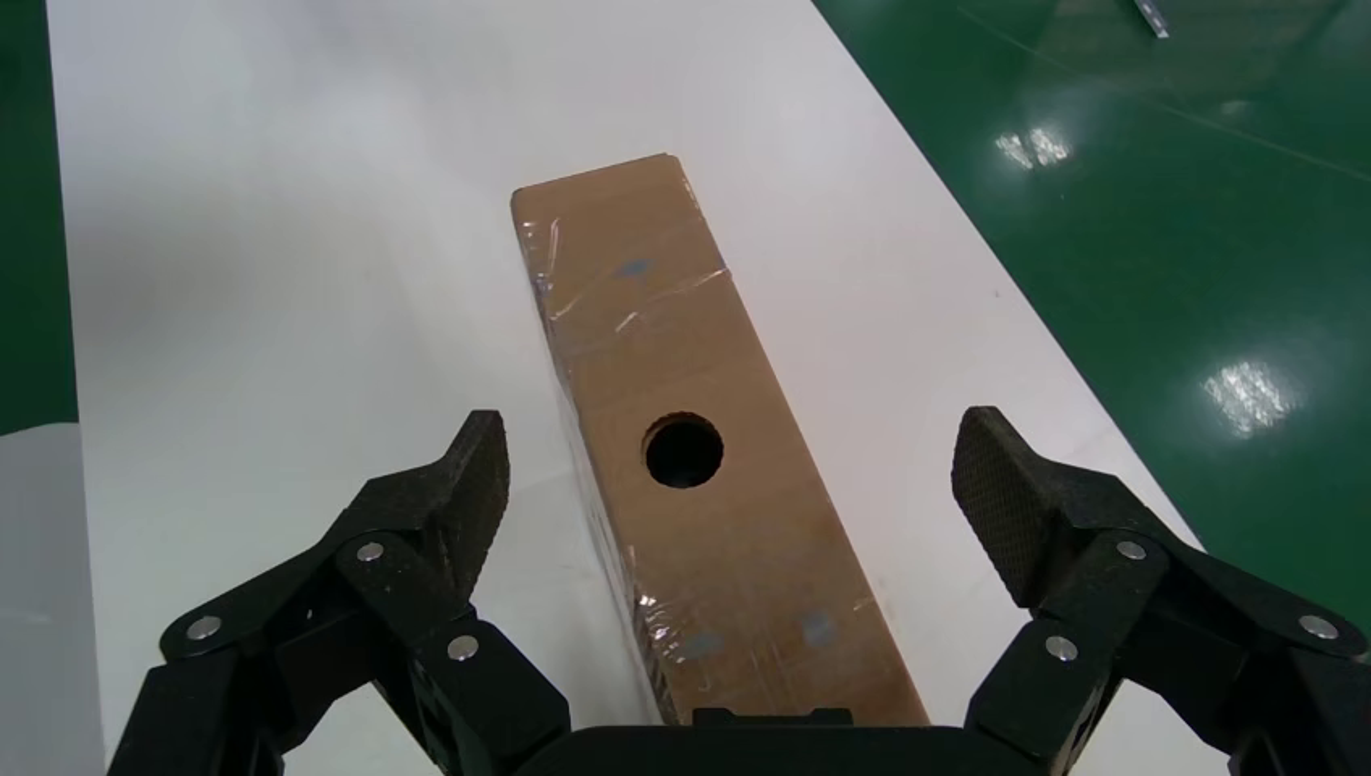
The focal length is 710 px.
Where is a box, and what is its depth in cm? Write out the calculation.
Location: (696, 469)
Edges: (595, 512), (795, 425)
Size in pixels = sqrt((795 - 595)**2 + (512 - 425)**2) = 218 px
True size ~ 5.0 cm
Depth = focal length * true size / size in pixels = 710 * 5.0 / 218 = 16.3 cm
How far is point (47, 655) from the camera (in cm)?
43.8
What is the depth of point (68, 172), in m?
0.488
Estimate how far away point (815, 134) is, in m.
0.517
